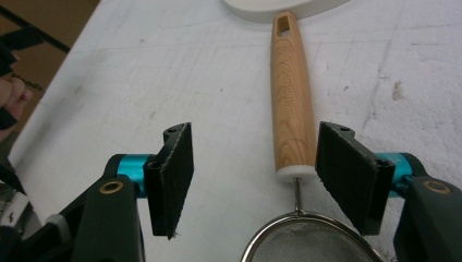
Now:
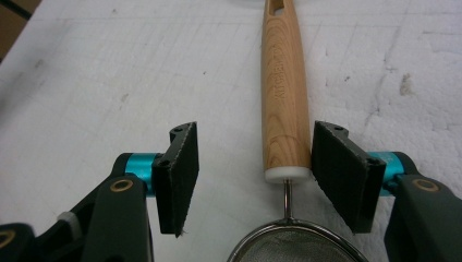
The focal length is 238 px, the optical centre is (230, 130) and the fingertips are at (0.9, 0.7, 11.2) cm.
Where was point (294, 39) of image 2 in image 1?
[299, 56]
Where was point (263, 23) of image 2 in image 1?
[271, 44]
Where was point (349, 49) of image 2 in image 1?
[347, 62]
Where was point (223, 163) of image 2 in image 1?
[240, 167]
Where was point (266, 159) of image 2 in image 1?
[278, 160]
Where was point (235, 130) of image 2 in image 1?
[249, 138]
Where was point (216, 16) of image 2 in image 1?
[230, 40]
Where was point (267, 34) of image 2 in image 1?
[275, 53]
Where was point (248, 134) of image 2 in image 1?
[261, 141]
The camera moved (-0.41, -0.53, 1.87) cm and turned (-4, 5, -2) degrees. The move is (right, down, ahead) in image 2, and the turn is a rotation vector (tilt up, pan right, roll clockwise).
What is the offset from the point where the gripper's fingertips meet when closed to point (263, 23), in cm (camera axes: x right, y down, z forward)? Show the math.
Match in image 1: (271, 44)
Lens distortion: small
Corrected for the turn = (271, 44) rotated by (4, -5, 2) degrees = (254, 27)
Shift in x = 254 - 263 = -9 px, too small to triangulate
Estimated depth ≈ 14.5 cm
Right of the camera = (x - centre x) × depth / focal length = (263 - 230) × 14.5 / 238 = 2.0 cm
Down from the camera = (y - centre y) × depth / focal length = (23 - 130) × 14.5 / 238 = -6.5 cm
Offset = (right, down, depth) - fingertips = (2.0, -6.5, 14.5) - (0.9, 0.7, 11.2) = (1.1, -7.2, 3.3) cm
Between the fingers? no
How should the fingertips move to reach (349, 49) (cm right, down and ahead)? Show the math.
Match in image 1: (347, 62)
Lens distortion: small
Corrected for the turn = (347, 62) rotated by (4, -5, 2) degrees = (327, 50)
Shift in x = 327 - 349 = -22 px
Pixels from centre = 327 - 230 = 97 px
Depth = (focal length × move right - pixels from centre × move ahead) / shift = (238 × (-0.41) - 97 × 1.87) / (-22) = (-97.58 - 181.39) / (-22) = -278.97 / (-22) = 12.7 cm
Right of the camera = (x - centre x) × depth / focal length = (349 - 230) × 12.7 / 238 = 6.3 cm
Down from the camera = (y - centre y) × depth / focal length = (49 - 130) × 12.7 / 238 = -4.3 cm
Offset = (right, down, depth) - fingertips = (6.3, -4.3, 12.7) - (0.9, 0.7, 11.2) = (5.4, -5.0, 1.5) cm
Between the fingers? no
